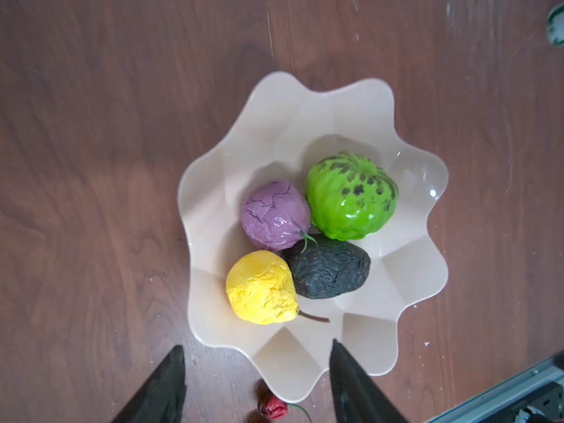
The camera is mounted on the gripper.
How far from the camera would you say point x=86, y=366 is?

0.19 meters

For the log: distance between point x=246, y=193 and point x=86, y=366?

0.20 meters

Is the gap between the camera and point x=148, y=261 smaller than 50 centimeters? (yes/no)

Yes

